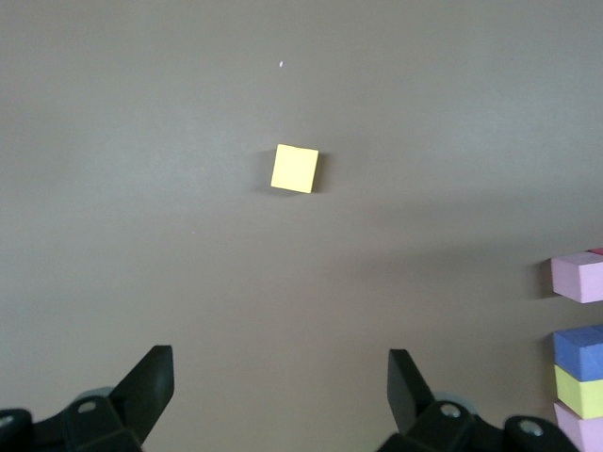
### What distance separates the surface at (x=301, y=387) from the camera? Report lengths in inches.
Estimated at 25.3 in.

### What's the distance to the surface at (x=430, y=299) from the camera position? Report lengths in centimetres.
Roughly 61.5 cm from the viewpoint.

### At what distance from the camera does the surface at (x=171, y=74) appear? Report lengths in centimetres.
Estimated at 57.6 cm.

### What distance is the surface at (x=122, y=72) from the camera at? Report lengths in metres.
I'd say 0.578 m.

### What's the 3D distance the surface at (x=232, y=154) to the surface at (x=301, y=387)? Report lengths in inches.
Looks like 16.5 in.

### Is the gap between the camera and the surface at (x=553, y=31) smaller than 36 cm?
no

